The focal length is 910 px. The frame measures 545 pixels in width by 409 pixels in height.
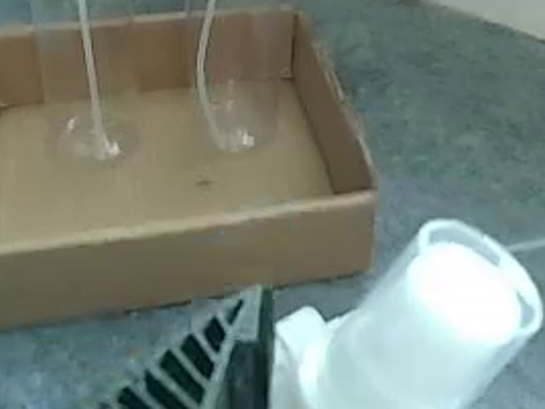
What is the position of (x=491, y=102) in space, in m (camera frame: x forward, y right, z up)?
(0.464, 0.113, 0.052)

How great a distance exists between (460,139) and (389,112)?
0.040 m

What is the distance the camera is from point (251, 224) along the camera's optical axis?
34.1 centimetres

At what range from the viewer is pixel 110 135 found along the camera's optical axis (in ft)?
1.408

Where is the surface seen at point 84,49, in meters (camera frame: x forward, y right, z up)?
(0.407, -0.082, 0.068)

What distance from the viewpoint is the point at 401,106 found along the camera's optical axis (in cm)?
46.3

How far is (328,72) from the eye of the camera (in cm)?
41.7

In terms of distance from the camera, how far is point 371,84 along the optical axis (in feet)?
1.568

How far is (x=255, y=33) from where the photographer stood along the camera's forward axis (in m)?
0.401

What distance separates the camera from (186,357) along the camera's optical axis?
115 millimetres

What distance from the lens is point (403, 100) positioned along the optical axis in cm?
46.6

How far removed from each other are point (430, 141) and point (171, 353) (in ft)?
1.127

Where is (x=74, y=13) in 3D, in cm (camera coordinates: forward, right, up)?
(39.5, -8.4, 8.2)

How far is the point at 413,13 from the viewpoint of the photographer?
53.3cm
